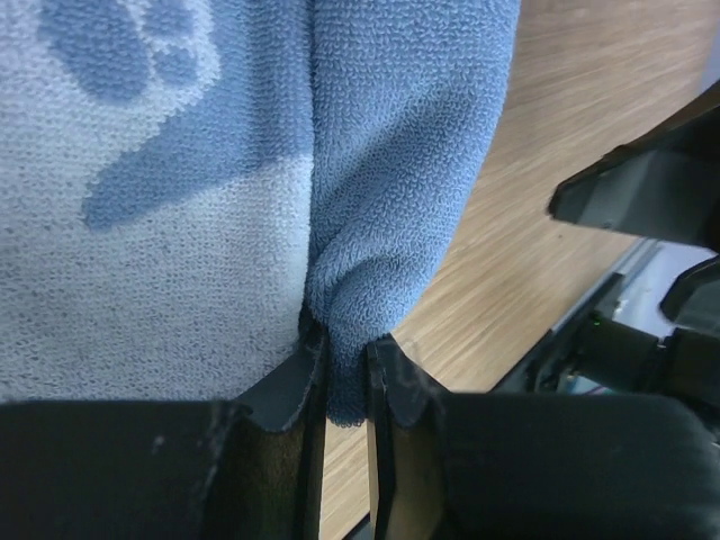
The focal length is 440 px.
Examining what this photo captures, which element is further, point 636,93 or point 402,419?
point 636,93

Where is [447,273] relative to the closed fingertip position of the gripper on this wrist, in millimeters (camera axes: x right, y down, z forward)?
(48, -17, 81)

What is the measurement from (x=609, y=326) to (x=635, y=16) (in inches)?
10.06

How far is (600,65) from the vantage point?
283mm

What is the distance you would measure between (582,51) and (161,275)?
0.268 m

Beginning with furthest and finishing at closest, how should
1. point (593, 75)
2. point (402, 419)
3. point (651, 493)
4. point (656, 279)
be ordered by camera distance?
point (656, 279) > point (593, 75) > point (402, 419) > point (651, 493)

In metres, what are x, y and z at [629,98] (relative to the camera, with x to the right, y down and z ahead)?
(0.210, -0.136, 0.342)

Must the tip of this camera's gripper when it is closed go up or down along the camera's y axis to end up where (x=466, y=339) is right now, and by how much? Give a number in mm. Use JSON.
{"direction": "down", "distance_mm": 23}

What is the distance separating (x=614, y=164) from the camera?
0.536ft

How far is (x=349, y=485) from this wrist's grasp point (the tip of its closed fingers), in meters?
0.123

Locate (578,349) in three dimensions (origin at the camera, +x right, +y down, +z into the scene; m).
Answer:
(0.204, 0.072, 0.412)

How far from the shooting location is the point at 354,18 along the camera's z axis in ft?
0.374

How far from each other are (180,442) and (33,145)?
88 millimetres

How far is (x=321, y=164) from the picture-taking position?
0.130 m

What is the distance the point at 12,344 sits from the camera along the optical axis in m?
0.097

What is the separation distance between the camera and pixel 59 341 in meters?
0.103

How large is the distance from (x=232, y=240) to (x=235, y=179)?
0.055 ft

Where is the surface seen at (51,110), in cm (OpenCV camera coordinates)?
(-6.4, -3.3, 9.0)

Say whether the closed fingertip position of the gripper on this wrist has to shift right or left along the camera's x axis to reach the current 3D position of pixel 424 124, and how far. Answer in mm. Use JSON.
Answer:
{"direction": "right", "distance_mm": 21}

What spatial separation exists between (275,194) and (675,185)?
0.153 m

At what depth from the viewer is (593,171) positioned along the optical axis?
0.165 m

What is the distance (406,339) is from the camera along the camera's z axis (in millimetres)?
223

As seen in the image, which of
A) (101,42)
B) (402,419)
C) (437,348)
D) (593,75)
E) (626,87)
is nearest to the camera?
(402,419)

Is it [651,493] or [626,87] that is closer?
[651,493]

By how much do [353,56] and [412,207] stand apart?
43 millimetres

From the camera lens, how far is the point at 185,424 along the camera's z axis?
33 mm

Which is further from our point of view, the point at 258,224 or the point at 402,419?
the point at 258,224
